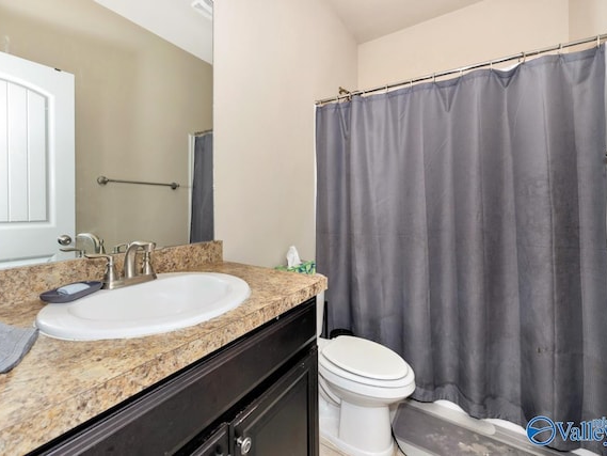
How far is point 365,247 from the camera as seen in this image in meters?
1.75

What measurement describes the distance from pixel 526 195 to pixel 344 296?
111cm

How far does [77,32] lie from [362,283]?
1683 millimetres

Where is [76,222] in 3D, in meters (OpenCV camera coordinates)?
(-0.70, -0.02, 0.84)

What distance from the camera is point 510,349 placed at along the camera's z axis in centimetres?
142

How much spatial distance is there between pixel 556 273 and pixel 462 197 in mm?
518

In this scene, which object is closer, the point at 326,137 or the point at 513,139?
the point at 513,139

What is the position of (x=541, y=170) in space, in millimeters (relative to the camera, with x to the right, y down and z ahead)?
(1087, -264, 1321)

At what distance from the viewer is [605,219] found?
1.23 m

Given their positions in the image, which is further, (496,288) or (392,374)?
(496,288)

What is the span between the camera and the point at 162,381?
0.49m

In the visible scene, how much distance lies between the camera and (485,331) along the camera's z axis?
1.47 metres

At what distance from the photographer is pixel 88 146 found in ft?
2.82

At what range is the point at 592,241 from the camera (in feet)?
4.08

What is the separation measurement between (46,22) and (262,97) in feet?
2.92

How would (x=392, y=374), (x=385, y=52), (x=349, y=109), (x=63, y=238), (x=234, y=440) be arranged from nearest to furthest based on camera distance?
(x=234, y=440)
(x=63, y=238)
(x=392, y=374)
(x=349, y=109)
(x=385, y=52)

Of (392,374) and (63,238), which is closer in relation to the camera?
(63,238)

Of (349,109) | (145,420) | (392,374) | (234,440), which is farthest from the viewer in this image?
(349,109)

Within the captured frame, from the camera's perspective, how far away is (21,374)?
41 centimetres

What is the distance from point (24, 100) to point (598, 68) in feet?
6.83

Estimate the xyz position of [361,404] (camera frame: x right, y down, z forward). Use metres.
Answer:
(0.26, 0.81, 1.30)

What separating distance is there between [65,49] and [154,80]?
0.89ft

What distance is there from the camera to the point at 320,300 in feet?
5.43
